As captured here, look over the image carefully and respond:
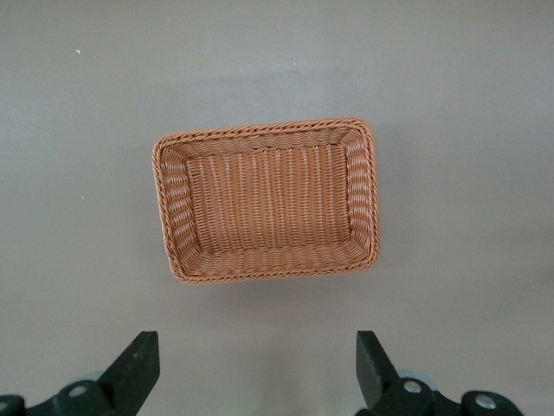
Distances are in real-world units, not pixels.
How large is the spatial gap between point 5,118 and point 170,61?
0.300 metres

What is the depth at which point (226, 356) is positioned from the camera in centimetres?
63.4

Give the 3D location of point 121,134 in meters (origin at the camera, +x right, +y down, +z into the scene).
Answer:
(-0.269, -0.131, 0.567)

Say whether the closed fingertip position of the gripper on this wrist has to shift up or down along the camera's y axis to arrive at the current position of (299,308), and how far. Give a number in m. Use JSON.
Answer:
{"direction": "down", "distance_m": 0.116}

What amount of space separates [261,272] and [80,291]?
0.352 m

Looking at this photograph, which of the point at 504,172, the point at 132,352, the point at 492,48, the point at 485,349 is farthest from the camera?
the point at 485,349

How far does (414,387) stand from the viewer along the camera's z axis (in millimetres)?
103

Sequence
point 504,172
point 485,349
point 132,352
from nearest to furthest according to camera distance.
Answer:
1. point 132,352
2. point 504,172
3. point 485,349

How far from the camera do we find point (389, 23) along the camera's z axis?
1.733ft

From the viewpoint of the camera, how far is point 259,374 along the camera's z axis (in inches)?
25.16

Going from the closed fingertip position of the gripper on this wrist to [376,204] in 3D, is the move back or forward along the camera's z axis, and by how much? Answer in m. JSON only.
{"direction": "forward", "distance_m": 0.363}

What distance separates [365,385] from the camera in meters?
0.135

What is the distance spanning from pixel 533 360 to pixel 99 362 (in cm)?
82.9

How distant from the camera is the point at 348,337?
0.623 metres

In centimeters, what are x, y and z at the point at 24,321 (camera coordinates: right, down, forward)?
(-48.4, 20.9, 63.1)

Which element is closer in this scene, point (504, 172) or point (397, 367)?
point (504, 172)

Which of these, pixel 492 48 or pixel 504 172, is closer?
pixel 492 48

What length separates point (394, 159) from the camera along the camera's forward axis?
0.566 metres

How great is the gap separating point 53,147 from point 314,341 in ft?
1.894

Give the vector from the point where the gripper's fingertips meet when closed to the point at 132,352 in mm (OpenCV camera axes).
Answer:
(-47, -8, -36)

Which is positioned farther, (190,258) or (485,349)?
(485,349)

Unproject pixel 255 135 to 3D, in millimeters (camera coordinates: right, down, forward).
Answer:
(-37, -117, 514)

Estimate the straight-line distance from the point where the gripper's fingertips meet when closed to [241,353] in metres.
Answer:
0.514

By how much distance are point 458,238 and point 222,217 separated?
418mm

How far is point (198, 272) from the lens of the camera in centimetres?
56.1

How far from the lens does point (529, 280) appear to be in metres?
0.599

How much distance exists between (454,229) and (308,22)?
42.5 centimetres
